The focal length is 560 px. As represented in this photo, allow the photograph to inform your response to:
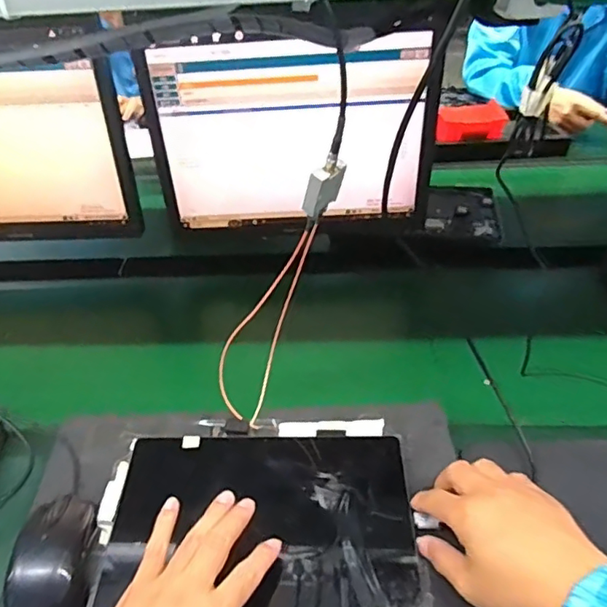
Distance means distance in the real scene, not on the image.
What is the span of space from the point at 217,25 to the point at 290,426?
36.1 cm

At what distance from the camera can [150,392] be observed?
2.285 ft

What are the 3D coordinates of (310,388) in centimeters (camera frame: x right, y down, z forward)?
(0.8, 9.9, 65.1)

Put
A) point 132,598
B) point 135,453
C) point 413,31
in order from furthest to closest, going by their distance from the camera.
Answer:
point 413,31
point 135,453
point 132,598

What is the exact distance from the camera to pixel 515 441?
1.823 feet

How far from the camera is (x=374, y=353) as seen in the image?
689 mm

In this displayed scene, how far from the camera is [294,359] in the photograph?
0.687 m

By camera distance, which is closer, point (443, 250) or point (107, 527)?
point (107, 527)

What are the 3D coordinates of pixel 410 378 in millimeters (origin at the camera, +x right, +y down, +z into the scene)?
(123, 87, 651)

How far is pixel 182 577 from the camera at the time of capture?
388 millimetres

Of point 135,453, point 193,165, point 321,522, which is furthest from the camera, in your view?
point 193,165

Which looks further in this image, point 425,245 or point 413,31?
point 425,245

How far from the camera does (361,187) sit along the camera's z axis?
2.560 ft

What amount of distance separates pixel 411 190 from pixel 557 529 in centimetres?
50.0

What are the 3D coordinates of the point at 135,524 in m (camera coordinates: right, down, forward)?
(-0.142, 0.187, 0.469)

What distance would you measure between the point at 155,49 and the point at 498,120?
679 millimetres

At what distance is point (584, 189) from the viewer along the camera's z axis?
3.623ft

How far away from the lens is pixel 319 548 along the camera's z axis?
0.455 metres

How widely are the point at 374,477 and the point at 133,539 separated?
0.212 metres

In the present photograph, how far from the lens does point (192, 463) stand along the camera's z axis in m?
0.513

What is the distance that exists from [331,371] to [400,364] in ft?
0.270

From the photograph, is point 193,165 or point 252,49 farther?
point 193,165

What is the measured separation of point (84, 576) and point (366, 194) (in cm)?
56.7
